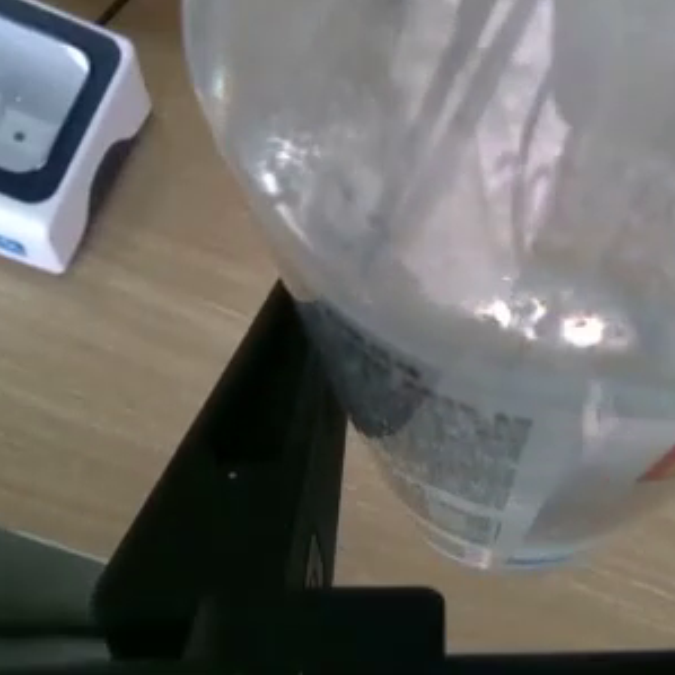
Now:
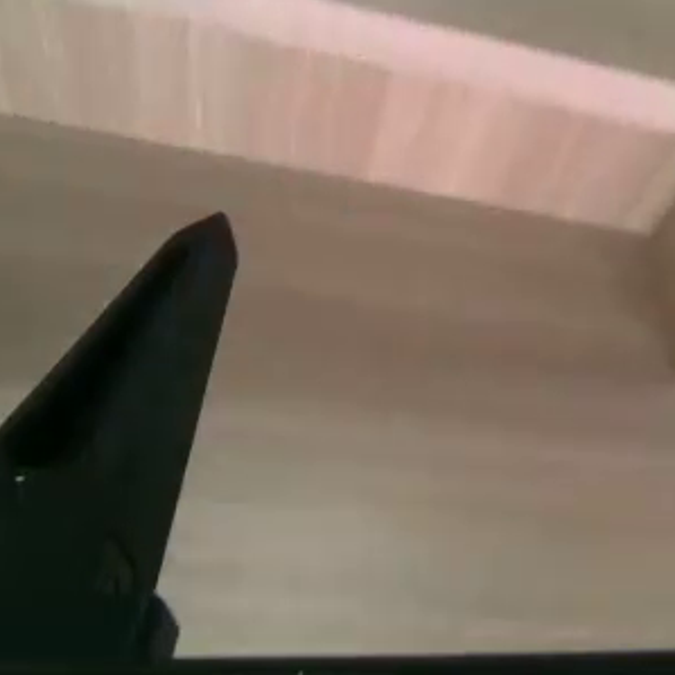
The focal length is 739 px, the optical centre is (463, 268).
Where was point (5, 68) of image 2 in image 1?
out of view
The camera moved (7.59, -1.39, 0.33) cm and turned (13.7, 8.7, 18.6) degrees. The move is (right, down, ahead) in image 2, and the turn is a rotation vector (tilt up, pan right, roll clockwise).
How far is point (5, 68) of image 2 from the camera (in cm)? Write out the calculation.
In image 1: out of view, so can't triangulate
Depth: about 50.6 cm
